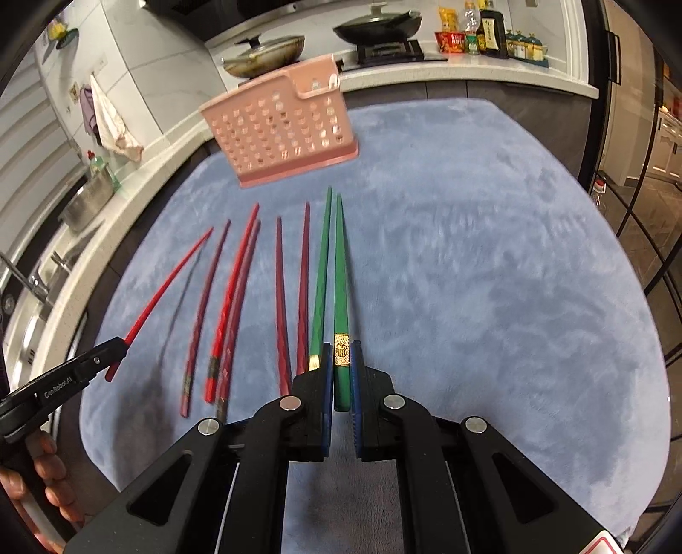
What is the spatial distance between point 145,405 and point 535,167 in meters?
0.51

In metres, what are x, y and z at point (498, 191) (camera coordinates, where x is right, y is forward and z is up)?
(0.161, 0.226, 0.098)

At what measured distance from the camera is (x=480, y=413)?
12.9cm

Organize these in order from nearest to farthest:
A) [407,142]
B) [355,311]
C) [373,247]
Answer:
1. [355,311]
2. [373,247]
3. [407,142]

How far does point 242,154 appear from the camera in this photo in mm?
316

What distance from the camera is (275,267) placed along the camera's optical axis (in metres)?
0.24

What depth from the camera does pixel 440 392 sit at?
144mm

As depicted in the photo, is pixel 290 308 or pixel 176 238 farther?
pixel 176 238

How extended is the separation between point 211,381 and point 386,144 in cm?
35.5

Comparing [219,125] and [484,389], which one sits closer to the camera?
[484,389]

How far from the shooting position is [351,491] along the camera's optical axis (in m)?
0.12

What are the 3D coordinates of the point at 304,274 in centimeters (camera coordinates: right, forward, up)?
(-3.3, 22.5, 1.0)

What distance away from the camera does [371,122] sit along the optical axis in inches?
15.45

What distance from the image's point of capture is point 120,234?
39.0 centimetres

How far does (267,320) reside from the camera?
209 millimetres

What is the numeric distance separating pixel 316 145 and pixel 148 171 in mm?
580

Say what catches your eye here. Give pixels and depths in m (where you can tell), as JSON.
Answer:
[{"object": "green chopstick", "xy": [339, 264]}, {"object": "red chopstick", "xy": [169, 280], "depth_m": 0.274}, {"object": "pink basket", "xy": [285, 132], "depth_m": 0.291}]

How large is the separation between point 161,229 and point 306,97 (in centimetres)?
33.8
